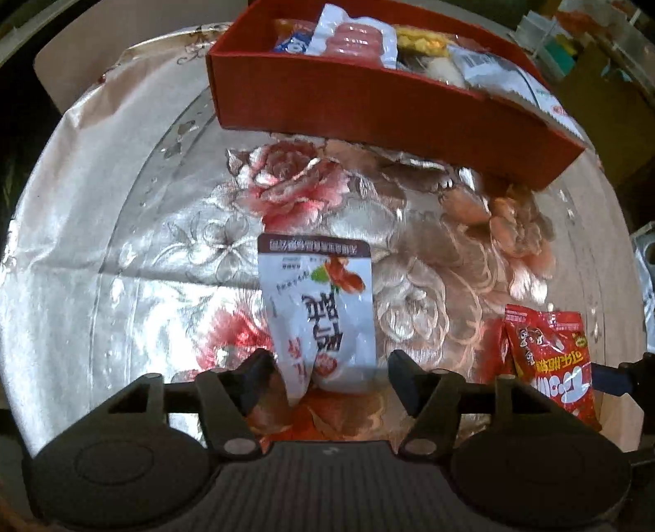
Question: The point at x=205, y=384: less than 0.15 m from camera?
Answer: Yes

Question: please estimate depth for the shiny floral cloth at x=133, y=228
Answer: Its depth is about 17.2 cm.

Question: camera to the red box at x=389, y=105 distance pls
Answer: Its depth is about 17.7 cm.

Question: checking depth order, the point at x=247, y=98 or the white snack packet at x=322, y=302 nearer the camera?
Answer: It's the white snack packet at x=322, y=302.

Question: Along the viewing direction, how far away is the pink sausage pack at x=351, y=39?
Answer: It's roughly 18.8 cm from the lens.

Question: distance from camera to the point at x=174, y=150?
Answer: 19.8 cm.

